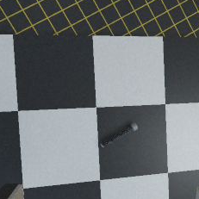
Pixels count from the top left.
What's the range from the camera to the bolt at pixel <120, 134>?
[a] 0.104 metres
[b] 0.192 metres

b

Taking 0.097 metres as the threshold, is point <121, 75> beyond it from the camera?
[a] No
[b] Yes

b

Tell me the distance from the viewpoint to point <65, 155>.
[a] 0.822 metres
[b] 1.712 metres
[c] 0.395 metres
[d] 0.190 metres

d

Tell me the distance from the viewpoint to point <103, 39>.
[a] 0.199 metres
[b] 0.126 metres

a

How far is point <153, 97> from where the picture was taken?
[a] 0.406 metres
[b] 0.202 metres
[c] 0.814 metres

b

Could you estimate how far point <19, 61> is from the camera?
[a] 0.189 metres
[b] 0.414 metres
[c] 0.908 metres

a

